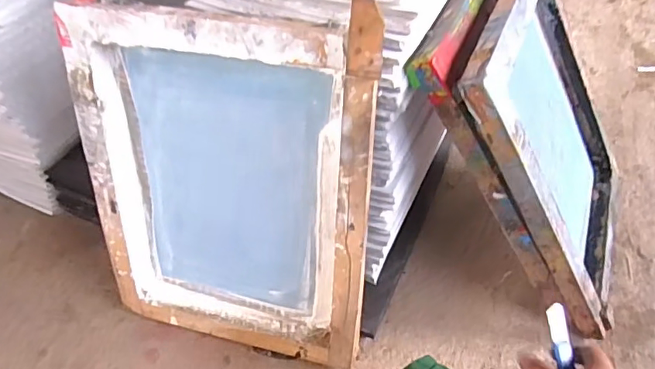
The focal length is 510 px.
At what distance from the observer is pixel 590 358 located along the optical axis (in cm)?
51.0

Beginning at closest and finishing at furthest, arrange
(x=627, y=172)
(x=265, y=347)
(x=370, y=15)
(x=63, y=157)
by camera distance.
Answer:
1. (x=370, y=15)
2. (x=265, y=347)
3. (x=63, y=157)
4. (x=627, y=172)

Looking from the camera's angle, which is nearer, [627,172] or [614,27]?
[627,172]

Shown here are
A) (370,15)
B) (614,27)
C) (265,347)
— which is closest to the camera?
(370,15)

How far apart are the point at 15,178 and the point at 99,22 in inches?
19.52

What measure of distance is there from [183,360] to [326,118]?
0.433 m

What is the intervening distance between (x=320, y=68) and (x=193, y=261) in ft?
1.272

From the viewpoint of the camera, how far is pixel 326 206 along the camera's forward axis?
65.8cm

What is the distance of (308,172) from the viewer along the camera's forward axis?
25.29 inches

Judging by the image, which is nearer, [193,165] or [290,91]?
[290,91]

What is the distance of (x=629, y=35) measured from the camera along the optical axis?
50.47 inches

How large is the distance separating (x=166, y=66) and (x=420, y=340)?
0.535 m

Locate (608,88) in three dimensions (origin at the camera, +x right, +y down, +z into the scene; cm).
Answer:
(63.2, -21.6, 114.5)

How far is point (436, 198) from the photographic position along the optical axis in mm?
953

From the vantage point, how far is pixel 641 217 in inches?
35.72

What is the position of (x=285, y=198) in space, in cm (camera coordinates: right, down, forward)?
(-5.5, 1.8, 67.5)

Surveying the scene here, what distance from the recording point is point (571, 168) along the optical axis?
2.791 feet

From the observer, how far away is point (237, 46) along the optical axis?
21.56 inches

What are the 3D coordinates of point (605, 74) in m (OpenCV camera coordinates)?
(0.645, -0.255, 1.181)

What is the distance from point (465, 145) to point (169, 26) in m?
0.367

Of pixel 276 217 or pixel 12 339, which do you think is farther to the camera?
pixel 12 339

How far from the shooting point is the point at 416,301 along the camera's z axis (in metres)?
0.833

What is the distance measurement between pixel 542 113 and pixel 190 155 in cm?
50.5
